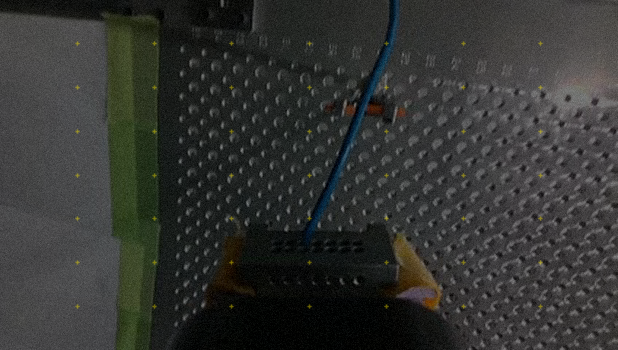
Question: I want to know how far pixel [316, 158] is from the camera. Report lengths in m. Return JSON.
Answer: {"value_m": 0.395}

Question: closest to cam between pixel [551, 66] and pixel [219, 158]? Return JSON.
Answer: {"value": "pixel [551, 66]"}

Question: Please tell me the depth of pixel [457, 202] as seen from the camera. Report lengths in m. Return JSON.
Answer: {"value_m": 0.386}

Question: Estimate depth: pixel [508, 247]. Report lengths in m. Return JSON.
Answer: {"value_m": 0.391}

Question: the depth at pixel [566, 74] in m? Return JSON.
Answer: {"value_m": 0.342}

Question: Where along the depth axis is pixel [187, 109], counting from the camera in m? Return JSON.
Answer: {"value_m": 0.402}

